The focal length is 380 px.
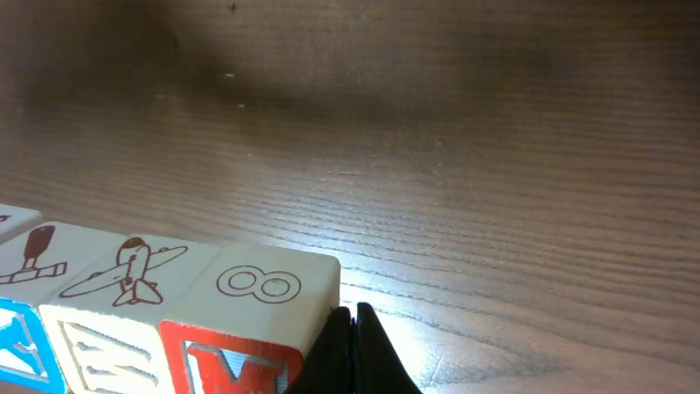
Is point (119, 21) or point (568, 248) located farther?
point (119, 21)

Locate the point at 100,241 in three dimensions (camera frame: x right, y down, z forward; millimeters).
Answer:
(-74, 13, 109)

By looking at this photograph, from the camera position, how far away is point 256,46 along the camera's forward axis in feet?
0.631

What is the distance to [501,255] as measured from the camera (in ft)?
0.604

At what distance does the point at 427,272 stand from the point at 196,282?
12.7 centimetres

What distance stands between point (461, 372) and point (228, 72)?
0.650ft

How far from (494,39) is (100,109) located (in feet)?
0.708

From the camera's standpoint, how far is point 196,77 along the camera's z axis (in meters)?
0.200

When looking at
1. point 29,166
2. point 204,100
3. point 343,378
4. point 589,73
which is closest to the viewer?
point 343,378

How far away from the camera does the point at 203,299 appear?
0.087 m

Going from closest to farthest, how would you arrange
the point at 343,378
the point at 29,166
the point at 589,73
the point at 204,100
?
the point at 343,378 < the point at 589,73 < the point at 204,100 < the point at 29,166

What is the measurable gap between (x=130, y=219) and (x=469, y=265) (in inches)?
7.61

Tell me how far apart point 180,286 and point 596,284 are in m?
0.181

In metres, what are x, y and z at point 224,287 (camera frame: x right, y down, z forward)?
(-0.030, 0.022, 0.090)

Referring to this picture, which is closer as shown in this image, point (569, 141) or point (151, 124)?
point (569, 141)

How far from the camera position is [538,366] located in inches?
7.36

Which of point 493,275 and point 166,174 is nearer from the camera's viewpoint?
point 493,275

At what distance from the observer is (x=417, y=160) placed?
0.185m

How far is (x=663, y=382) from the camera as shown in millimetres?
177

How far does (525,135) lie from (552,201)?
3.3 centimetres

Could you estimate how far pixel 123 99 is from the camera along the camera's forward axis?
0.689 feet

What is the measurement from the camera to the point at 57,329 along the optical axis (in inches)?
3.54

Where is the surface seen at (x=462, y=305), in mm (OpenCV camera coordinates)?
(57, 55, 190)
